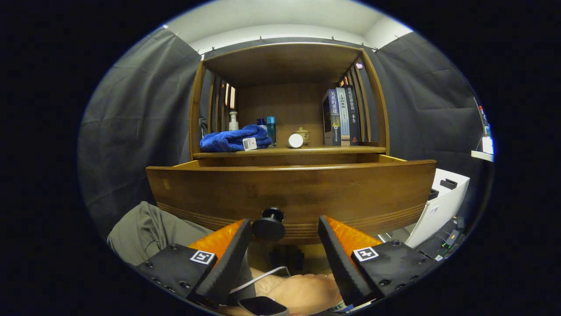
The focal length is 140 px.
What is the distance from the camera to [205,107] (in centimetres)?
106.7

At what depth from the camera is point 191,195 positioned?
0.601 feet

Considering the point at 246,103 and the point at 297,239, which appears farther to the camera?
the point at 246,103

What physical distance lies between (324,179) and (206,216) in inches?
7.24

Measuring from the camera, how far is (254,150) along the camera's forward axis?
380 millimetres

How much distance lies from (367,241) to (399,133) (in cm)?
147.4

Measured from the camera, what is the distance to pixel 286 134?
2.280 feet

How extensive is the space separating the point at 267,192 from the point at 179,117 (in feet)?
4.043

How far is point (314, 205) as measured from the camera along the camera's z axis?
0.541ft

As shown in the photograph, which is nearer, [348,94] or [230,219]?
[230,219]

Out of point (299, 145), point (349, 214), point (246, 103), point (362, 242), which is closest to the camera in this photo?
point (362, 242)

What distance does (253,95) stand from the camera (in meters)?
0.669

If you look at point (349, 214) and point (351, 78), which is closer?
point (349, 214)

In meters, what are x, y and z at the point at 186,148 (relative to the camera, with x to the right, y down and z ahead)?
(-0.837, -0.151, 1.019)

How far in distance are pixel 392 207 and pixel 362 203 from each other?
6.2cm

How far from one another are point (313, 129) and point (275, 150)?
384 mm

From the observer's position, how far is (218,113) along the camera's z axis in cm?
49.5

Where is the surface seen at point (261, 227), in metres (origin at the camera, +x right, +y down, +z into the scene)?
(-0.025, 0.079, 0.140)

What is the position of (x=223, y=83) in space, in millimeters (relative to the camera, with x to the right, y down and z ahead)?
(-271, -410, 502)

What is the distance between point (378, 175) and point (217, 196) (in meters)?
0.213

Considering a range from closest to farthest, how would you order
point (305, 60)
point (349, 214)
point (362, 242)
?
point (362, 242), point (349, 214), point (305, 60)

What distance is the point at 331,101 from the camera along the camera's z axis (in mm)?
464

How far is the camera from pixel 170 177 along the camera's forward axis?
0.603 ft
